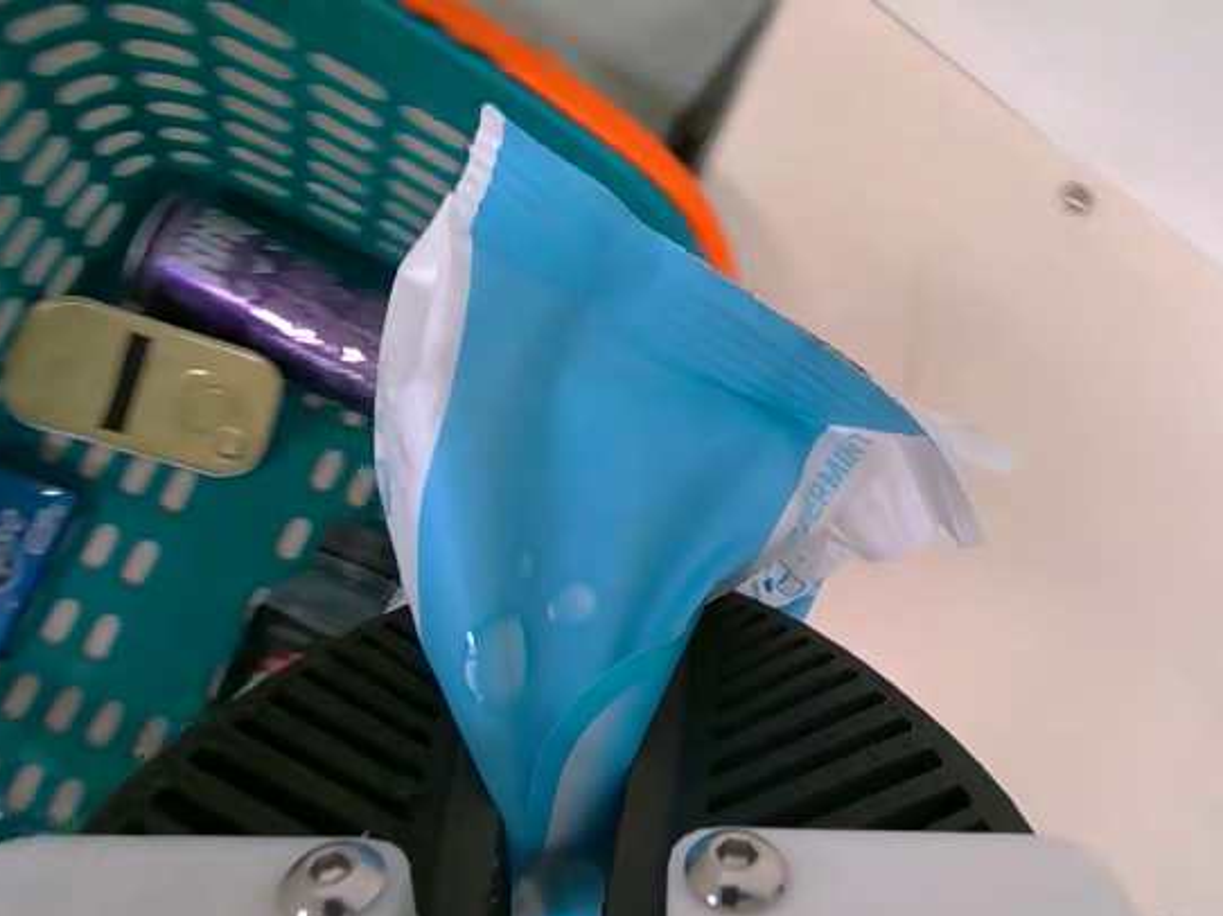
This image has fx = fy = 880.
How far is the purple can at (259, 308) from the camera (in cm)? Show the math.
Physical size ~ 4.7 cm
Edges: (242, 345), (290, 247)
Apparent size = sqrt((290 - 242)**2 + (345 - 247)**2) = 109 px
Depth = focal length * physical size / apparent size = 880 * 4.7 / 109 = 37.9 cm
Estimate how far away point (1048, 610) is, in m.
0.41
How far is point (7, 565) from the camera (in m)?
0.37
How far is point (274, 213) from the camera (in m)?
0.40
